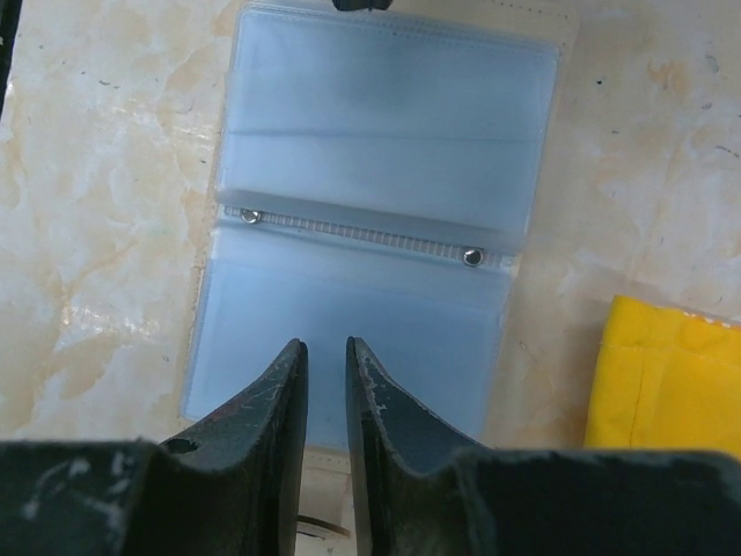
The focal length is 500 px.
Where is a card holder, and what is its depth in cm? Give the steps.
Pixel: (381, 127)
Opposite edges: (218, 208), (515, 259)
Size in pixels = √((515 - 218)² + (259 - 208)²) = 301 px
Physical size ≈ 9.6 cm
Depth = focal length · physical size / size in pixels = 500 · 9.6 / 301 = 15.9 cm
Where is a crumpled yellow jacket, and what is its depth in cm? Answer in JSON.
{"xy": [705, 394], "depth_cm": 16.3}
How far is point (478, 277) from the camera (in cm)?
16.2
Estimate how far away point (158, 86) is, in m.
0.161
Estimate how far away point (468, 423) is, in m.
0.161
